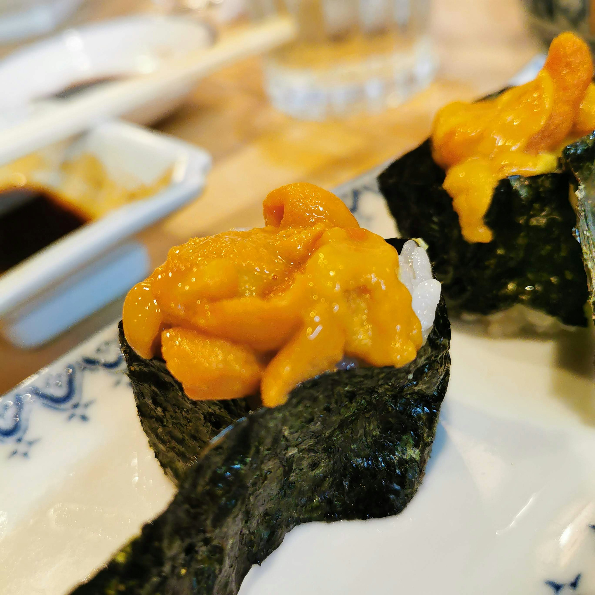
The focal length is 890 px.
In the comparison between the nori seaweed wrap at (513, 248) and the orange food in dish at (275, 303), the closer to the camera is the orange food in dish.
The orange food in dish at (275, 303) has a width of 0.041 meters.
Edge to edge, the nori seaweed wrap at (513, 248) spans 0.037 meters.
